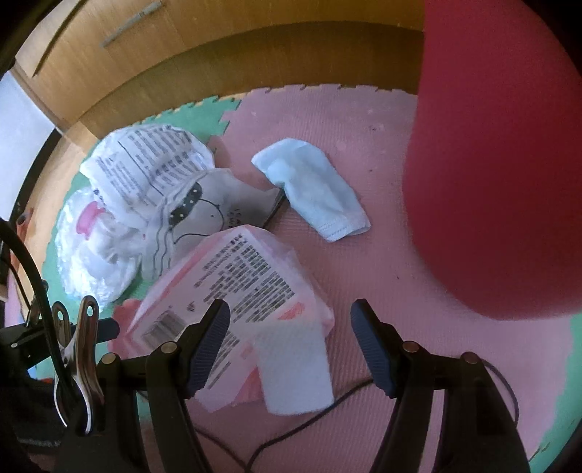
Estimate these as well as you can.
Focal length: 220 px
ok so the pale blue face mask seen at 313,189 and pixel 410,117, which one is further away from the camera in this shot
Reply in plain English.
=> pixel 410,117
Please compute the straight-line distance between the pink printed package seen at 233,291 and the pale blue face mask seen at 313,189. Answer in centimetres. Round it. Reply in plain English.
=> Around 10 centimetres, point to point.
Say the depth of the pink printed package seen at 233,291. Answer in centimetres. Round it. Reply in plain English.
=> The camera is 15 centimetres from the pink printed package seen at 233,291.
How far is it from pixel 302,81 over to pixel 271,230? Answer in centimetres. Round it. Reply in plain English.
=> Around 26 centimetres.
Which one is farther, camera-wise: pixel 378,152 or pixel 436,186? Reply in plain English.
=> I'd go with pixel 378,152.
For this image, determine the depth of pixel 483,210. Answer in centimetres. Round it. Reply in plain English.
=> Looks like 7 centimetres.
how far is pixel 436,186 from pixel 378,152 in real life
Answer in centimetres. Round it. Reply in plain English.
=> It comes to 13 centimetres.
